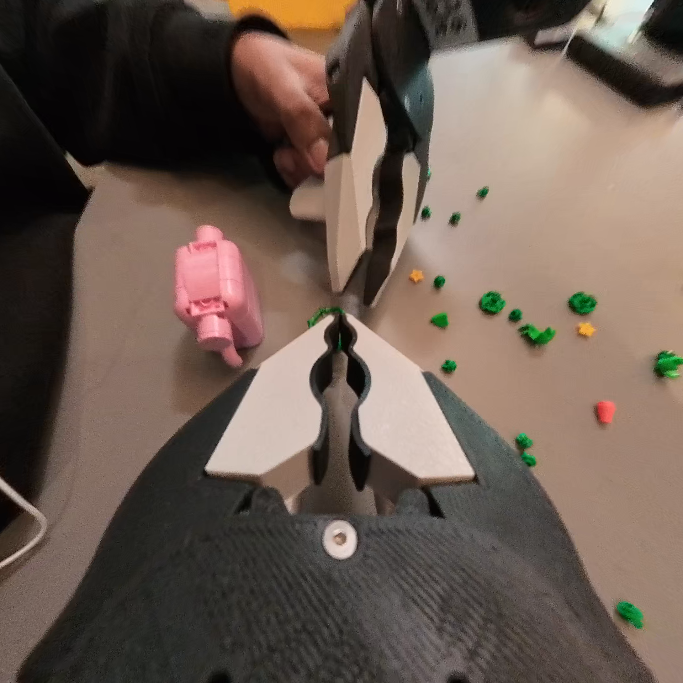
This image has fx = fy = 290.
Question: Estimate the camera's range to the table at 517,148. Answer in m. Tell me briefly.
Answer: The depth of the table at 517,148 is 0.276 m.

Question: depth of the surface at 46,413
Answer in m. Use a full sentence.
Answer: The estimated depth of the surface at 46,413 from the camera is 0.166 m.

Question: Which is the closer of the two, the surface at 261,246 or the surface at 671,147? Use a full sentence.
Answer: For the surface at 261,246 versus the surface at 671,147, closer to the camera is the surface at 261,246.

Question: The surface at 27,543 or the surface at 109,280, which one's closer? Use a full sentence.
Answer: In the comparison between the surface at 109,280 and the surface at 27,543, the closer to the camera is the surface at 27,543.

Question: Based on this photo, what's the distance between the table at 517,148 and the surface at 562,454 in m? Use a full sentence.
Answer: The vector from the table at 517,148 to the surface at 562,454 has a length of 0.279 m.

